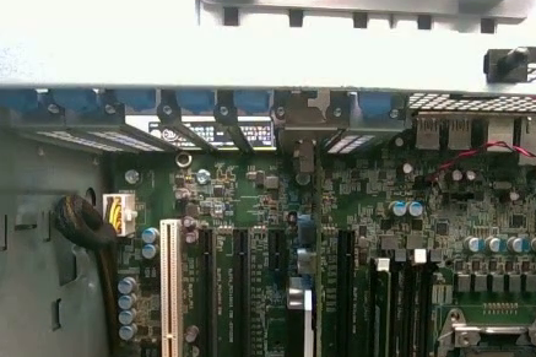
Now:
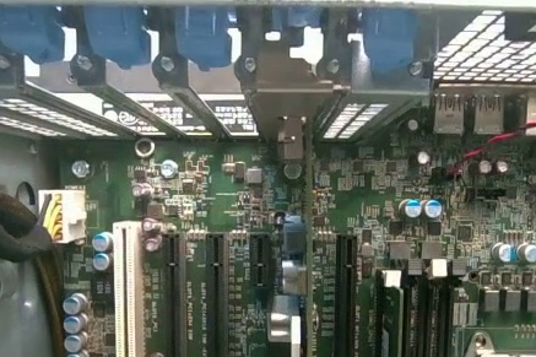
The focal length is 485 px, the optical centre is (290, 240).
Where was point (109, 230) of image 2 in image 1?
[155, 225]
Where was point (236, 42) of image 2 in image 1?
[271, 96]
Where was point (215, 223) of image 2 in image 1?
[240, 221]
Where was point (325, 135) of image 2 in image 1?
[329, 151]
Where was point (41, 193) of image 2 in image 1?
[104, 196]
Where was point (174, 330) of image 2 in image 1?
[207, 307]
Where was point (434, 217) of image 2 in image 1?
[417, 216]
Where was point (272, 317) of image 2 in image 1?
[290, 291]
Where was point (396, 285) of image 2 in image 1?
[386, 269]
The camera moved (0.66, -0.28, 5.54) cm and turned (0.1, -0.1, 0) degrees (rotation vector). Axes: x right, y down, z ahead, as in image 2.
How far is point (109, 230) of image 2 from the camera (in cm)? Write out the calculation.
Match in image 1: (155, 225)
Lens distortion: small
With the camera's turn undone = (155, 225) rotated by (-0.1, 0.1, 0) degrees = (156, 226)
Shift in x = 156 − 109 = 47 px
Pixels from centre = 156 − 290 = -134 px
Depth = (focal length × move right − pixels from centre × move ahead) ÷ shift = (485 × 0.66 − (-134) × 5.54) ÷ 47 = (320.1 − (-742.36)) ÷ 47 = 1062.46 ÷ 47 = 22.6 cm
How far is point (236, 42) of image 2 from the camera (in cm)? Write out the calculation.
Match in image 1: (271, 96)
Lens distortion: small
With the camera's turn undone = (271, 96) rotated by (-0.1, 0.1, 0) degrees = (272, 97)
Shift in y = 97 − 42 = 55 px
Pixels from centre = 97 − 240 = -143 px
Depth = (focal length × move down − pixels from centre × move ahead) ÷ shift = (485 × (-0.28) − (-143) × 5.54) ÷ 55 = (-135.8 − (-792.22)) ÷ 55 = 656.42 ÷ 55 = 11.9 cm
